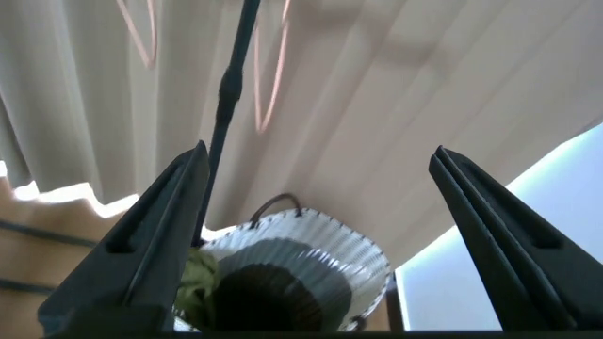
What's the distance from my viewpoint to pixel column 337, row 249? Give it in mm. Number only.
862
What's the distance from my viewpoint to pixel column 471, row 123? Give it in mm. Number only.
758
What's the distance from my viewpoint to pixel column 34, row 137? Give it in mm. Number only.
883
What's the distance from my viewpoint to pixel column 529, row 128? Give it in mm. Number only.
736
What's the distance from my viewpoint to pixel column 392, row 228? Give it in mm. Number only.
1063
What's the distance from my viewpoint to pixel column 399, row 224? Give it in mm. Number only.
1043
